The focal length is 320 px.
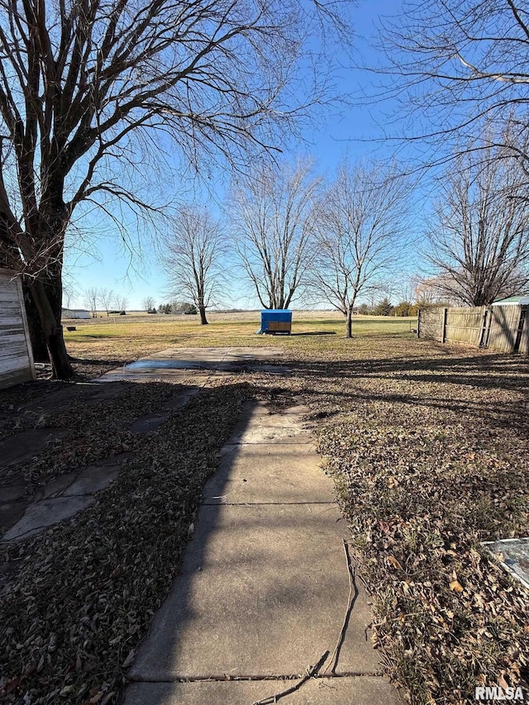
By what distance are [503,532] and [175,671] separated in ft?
6.79

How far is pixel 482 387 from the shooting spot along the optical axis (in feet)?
20.7

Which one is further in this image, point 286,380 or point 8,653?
point 286,380

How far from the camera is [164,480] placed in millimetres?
2799

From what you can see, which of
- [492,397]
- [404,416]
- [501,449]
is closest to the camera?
[501,449]

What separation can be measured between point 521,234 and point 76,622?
55.7 ft

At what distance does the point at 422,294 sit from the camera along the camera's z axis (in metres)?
22.9

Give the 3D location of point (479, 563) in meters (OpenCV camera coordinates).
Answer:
(1.22, 1.19, 1.82)

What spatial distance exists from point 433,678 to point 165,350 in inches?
528

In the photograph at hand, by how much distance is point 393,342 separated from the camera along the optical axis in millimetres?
16547

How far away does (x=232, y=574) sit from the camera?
1.84m

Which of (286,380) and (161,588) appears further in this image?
(286,380)

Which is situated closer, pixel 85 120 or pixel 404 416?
pixel 404 416

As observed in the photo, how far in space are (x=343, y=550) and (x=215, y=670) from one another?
968 millimetres

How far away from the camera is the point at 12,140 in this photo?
17.9 feet

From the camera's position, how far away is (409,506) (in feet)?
7.84

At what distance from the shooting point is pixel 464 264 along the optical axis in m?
15.3

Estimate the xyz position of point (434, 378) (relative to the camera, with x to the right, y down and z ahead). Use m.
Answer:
(3.84, 0.58, 7.27)

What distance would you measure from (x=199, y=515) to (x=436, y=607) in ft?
5.09

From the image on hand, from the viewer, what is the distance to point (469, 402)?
5242 millimetres

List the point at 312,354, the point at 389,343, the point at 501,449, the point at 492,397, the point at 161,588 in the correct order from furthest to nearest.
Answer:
the point at 389,343 > the point at 312,354 > the point at 492,397 > the point at 501,449 > the point at 161,588

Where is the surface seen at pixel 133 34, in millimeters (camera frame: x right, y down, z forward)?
(-2261, -5493, 5551)

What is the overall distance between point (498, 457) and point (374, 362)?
6.79 meters
